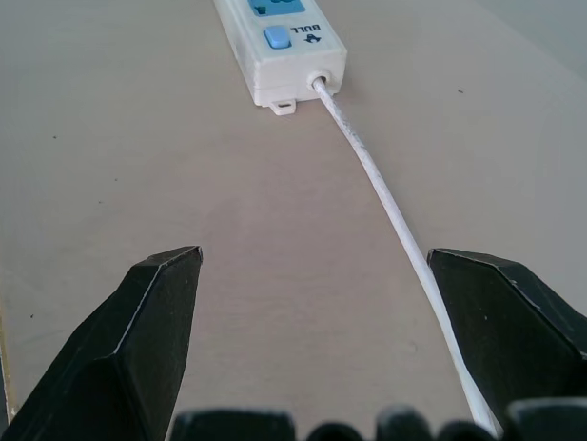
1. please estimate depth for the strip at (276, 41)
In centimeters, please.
~21.9 centimeters
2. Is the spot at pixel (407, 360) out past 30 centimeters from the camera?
no
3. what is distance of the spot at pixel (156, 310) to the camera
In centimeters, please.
~7.1 centimeters
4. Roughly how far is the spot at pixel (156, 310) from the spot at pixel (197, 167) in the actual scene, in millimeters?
~163 millimeters
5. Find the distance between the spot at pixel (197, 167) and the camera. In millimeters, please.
~223 millimeters
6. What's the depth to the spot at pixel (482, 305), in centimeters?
~7.9 centimeters
